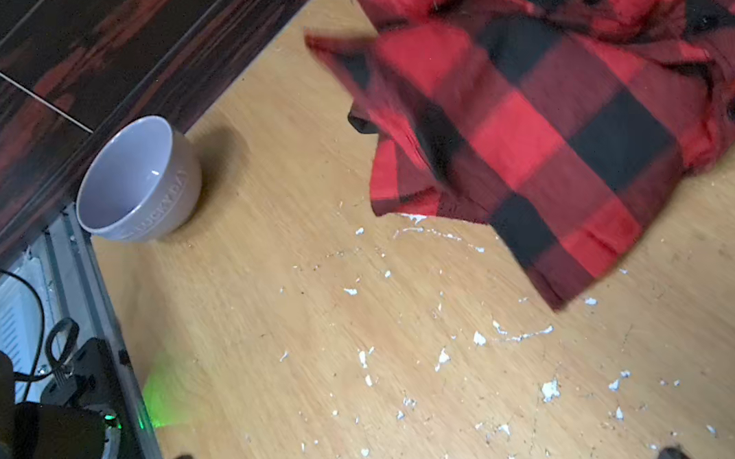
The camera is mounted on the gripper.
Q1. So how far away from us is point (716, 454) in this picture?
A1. 0.201 meters.

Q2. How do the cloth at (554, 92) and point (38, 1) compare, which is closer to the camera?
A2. The cloth at (554, 92).

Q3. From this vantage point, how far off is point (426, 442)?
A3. 0.271 meters.

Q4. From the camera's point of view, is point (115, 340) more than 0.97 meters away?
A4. No.

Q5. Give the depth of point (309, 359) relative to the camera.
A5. 0.335 meters.

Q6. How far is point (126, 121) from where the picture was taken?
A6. 0.579 meters.

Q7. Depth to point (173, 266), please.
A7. 0.453 meters.

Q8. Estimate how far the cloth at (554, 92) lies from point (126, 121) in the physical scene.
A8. 0.515 meters.

